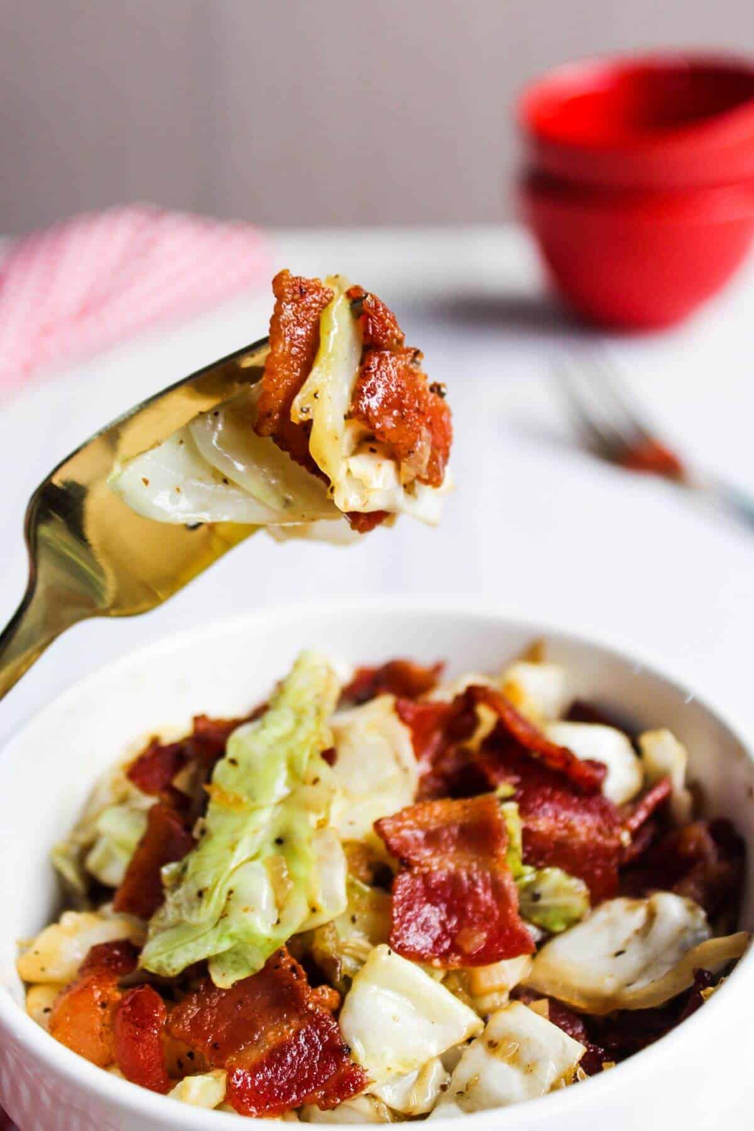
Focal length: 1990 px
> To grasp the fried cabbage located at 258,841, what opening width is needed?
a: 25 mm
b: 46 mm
a
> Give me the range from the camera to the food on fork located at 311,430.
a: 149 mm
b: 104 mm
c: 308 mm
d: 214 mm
c
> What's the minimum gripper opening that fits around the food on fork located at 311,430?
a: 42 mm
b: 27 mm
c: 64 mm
a
